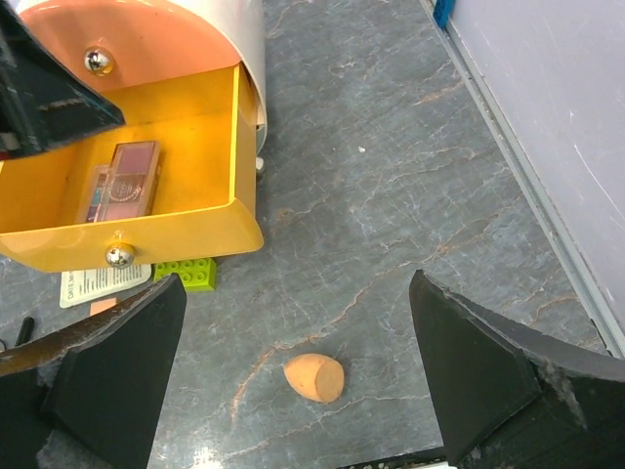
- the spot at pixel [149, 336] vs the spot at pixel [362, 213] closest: the spot at pixel [149, 336]
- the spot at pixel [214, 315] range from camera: 444 mm
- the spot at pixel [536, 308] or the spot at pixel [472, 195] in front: the spot at pixel [536, 308]
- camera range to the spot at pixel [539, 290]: 404 mm
